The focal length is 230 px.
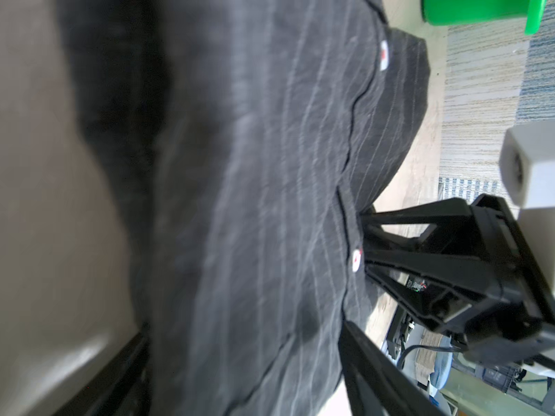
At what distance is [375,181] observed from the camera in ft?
0.62

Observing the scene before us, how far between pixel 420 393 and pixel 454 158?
2.128 feet

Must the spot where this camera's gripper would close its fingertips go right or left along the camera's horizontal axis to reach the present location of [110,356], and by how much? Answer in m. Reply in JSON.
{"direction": "left", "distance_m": 0.050}

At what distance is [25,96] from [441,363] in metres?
0.86

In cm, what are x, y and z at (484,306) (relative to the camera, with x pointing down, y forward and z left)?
(5.5, 15.6, -12.2)

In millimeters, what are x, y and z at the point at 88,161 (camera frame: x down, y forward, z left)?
(-14, 66, 59)

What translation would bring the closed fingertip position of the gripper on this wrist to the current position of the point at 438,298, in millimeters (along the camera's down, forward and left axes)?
(10, 82, -122)

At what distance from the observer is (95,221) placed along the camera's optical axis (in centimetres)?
7.1

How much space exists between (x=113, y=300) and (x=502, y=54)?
2.105 feet

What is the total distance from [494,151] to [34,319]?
0.71 metres

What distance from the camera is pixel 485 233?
17.6 cm

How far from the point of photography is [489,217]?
0.614 ft

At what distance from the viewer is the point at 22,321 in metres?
0.06

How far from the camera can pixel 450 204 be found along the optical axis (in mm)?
194

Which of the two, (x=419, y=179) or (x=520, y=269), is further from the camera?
(x=419, y=179)

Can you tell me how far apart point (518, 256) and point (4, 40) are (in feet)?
0.85

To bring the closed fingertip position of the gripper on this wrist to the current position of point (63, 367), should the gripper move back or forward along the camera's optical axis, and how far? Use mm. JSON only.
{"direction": "back", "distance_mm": 24}

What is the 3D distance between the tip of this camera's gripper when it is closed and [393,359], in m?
0.46

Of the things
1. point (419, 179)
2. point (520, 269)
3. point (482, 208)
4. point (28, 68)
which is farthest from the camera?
point (419, 179)

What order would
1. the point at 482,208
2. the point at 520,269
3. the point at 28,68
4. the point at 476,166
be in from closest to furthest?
the point at 28,68
the point at 520,269
the point at 482,208
the point at 476,166

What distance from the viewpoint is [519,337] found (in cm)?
15.1

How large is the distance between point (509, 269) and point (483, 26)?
471 mm

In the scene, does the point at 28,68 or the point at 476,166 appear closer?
the point at 28,68

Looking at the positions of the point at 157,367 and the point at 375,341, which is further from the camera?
the point at 375,341

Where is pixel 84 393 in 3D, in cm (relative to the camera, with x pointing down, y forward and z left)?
(4.6, 5.7, 5.1)

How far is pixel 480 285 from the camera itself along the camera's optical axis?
0.15 meters

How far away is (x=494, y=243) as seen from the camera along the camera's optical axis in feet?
0.56
